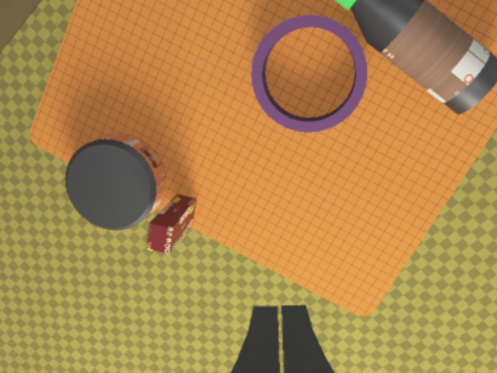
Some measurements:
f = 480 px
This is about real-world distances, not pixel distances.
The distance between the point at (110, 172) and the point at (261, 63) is 162 mm.
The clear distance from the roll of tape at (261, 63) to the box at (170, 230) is 109 mm.
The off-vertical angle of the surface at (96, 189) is 90 degrees.
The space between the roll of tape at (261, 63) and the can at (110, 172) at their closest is 110 mm.
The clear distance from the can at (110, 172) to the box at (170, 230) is 11 mm.
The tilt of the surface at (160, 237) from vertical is 90 degrees.
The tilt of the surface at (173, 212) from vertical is 0 degrees.
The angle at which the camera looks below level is 70 degrees.
